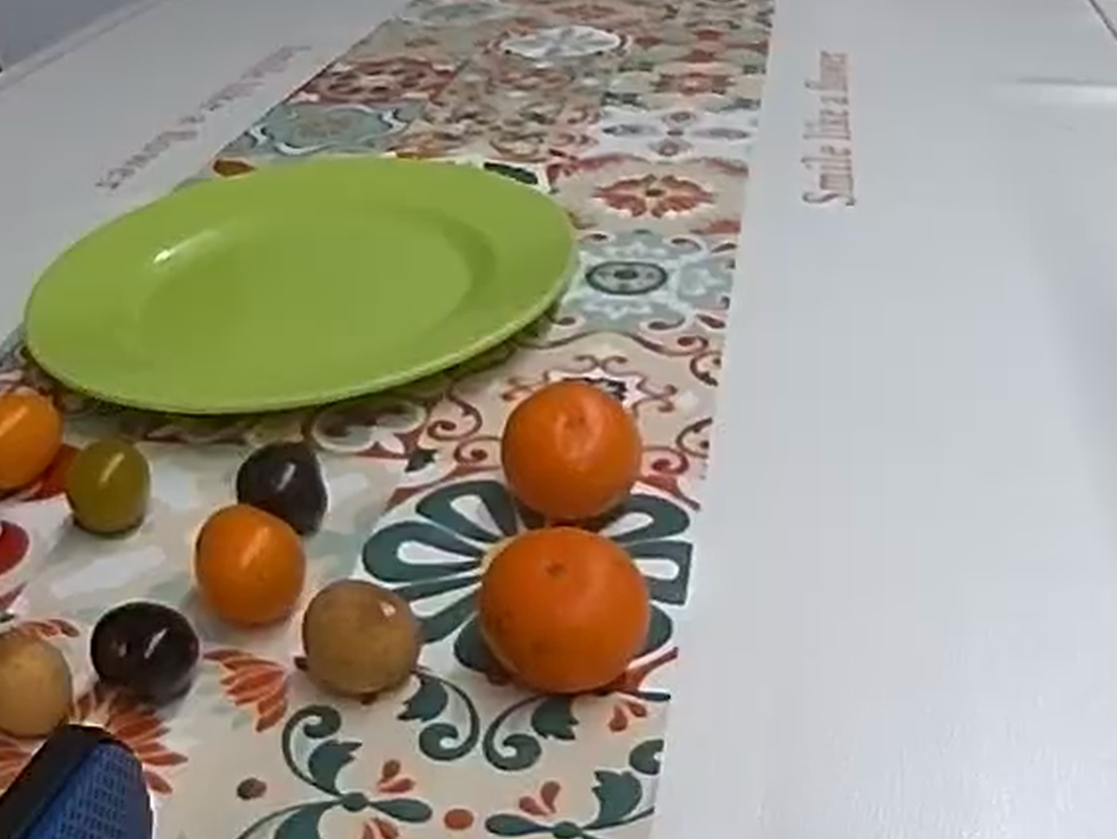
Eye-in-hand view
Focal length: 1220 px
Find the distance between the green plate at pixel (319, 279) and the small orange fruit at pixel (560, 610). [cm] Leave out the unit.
24.8
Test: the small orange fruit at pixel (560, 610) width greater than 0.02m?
yep
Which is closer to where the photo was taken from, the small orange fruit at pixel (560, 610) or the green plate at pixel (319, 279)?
small orange fruit
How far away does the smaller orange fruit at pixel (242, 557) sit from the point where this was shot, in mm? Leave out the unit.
298
